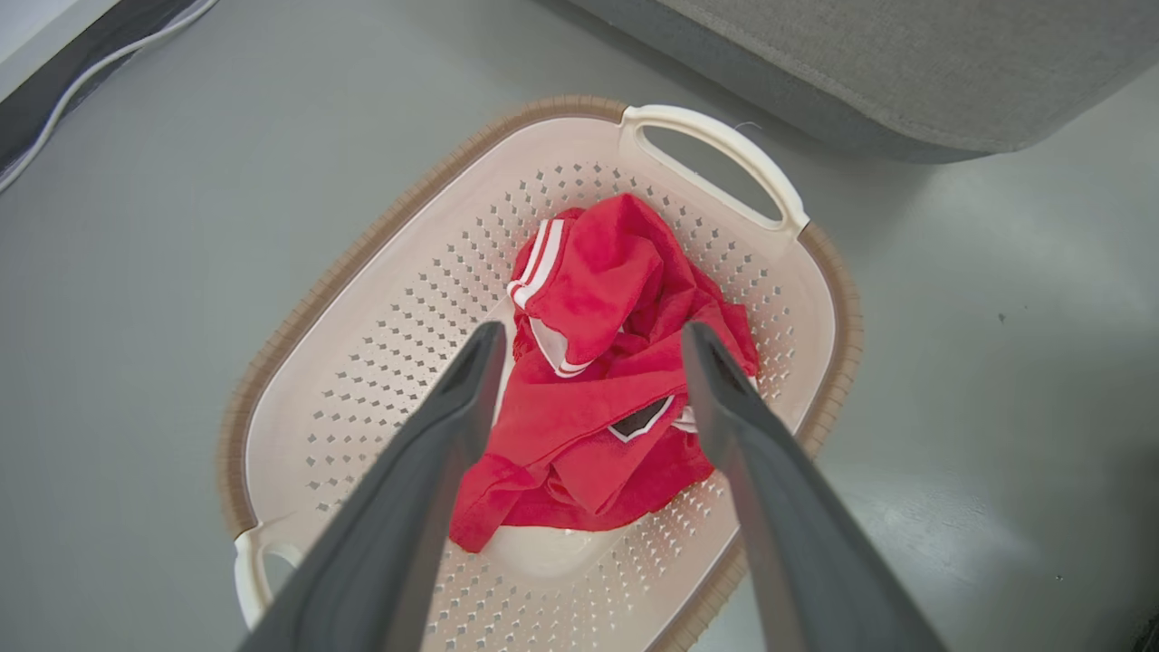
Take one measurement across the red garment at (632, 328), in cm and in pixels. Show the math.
Actual span ≈ 20.0 cm
Endpoints: (584, 529), (659, 217)
Apparent span = √((659 − 584)² + (529 − 217)²) = 321 px
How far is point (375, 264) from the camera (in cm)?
23.1
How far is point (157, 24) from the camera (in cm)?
44.2
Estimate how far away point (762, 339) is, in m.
0.251
